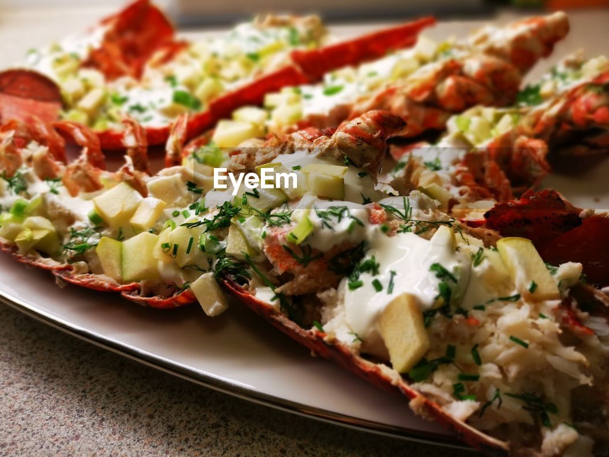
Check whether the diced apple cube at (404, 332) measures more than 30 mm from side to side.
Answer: No.
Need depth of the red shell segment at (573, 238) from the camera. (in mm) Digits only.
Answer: 239
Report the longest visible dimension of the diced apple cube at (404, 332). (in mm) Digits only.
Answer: 19
